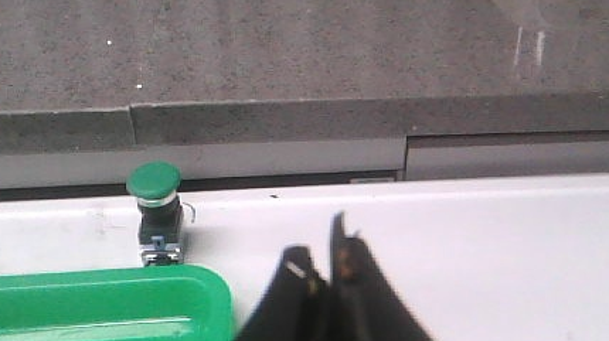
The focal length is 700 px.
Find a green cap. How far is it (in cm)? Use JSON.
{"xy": [156, 178], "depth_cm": 50.9}
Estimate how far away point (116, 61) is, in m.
0.613
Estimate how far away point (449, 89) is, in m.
0.574
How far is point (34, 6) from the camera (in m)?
0.708
